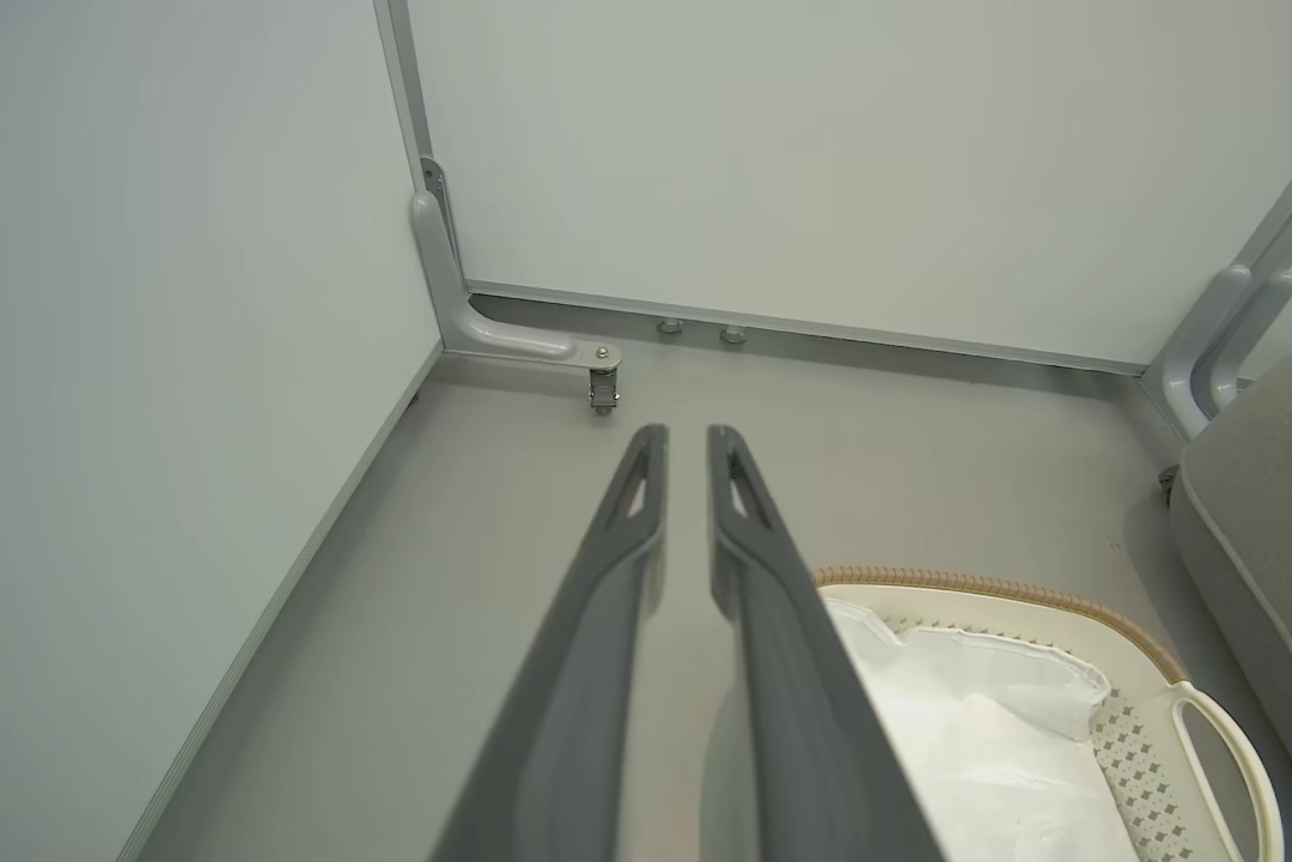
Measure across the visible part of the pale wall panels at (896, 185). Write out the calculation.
True size ≈ 92.7 cm
Edges: (450, 185), (1286, 185)
Apparent size = 1286 - 450 = 836 px
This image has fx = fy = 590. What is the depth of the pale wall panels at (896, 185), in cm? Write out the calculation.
Depth = focal length * true size / apparent size = 590 * 92.7 / 836 = 65.4 cm
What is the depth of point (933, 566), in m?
0.599
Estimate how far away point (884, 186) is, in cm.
63.9
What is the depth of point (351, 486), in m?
0.525
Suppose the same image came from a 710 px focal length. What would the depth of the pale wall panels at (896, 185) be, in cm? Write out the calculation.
Depth = focal length * true size / apparent size = 710 * 92.7 / 836 = 78.7 cm
